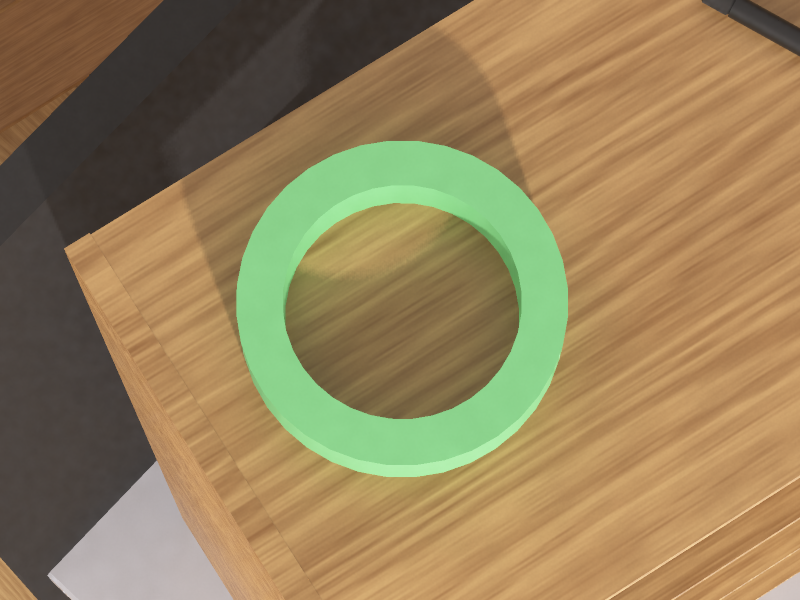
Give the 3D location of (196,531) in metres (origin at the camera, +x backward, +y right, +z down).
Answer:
(-1.568, -0.097, 0.110)

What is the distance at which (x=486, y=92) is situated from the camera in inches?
42.78

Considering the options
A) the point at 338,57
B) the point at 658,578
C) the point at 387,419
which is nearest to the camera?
the point at 387,419

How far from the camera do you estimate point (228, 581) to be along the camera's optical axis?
1.552m

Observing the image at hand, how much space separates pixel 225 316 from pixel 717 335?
16.0 cm

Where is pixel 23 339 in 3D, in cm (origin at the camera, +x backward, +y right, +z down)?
(-125.9, -14.4, 1.5)

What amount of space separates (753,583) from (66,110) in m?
0.624

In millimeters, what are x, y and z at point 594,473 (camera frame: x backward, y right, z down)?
(-1060, 62, 56)

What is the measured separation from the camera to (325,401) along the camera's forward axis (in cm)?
104.0

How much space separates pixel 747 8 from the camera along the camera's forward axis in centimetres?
108.4

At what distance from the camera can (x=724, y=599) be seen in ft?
5.423

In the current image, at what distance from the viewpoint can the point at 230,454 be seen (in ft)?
3.482

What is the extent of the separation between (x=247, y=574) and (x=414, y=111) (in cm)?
23.9

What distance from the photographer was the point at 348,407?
1040mm

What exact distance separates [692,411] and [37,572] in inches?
25.35

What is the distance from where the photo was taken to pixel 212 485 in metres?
1.064

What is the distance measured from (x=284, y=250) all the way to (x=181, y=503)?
19.50 inches

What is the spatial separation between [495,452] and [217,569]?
57.0 cm

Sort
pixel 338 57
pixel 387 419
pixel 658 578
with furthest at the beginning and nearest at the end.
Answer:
pixel 338 57
pixel 658 578
pixel 387 419

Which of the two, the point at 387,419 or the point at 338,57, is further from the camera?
the point at 338,57

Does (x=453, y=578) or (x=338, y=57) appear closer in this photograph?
(x=453, y=578)

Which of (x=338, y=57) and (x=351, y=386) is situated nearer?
(x=351, y=386)

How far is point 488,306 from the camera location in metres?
1.071
